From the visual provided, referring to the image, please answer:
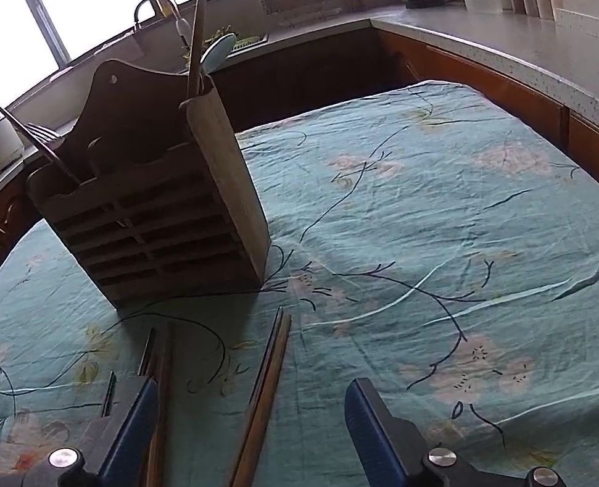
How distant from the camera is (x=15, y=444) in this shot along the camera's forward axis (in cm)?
18.8

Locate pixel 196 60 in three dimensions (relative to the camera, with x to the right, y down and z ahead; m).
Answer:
(-0.058, -0.111, 0.203)

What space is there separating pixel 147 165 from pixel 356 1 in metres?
1.44

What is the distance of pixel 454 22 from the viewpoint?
0.66 m

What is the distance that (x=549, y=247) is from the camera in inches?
8.03

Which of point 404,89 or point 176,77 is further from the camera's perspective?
point 404,89

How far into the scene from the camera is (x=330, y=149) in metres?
0.39

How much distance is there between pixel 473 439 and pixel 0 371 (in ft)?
1.23

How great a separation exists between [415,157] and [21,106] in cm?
197.7

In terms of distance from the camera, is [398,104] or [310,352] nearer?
[310,352]

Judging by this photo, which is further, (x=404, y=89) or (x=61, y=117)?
(x=61, y=117)

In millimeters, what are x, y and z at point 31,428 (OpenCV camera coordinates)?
(-190, 130, 198)

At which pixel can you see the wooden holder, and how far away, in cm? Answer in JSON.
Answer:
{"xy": [154, 219], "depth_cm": 22.7}

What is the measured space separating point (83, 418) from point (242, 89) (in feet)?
3.55

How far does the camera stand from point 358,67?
3.558 ft

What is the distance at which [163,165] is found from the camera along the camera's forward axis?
20.3 centimetres

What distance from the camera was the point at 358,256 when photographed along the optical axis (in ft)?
0.81

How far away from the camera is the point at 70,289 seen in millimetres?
330
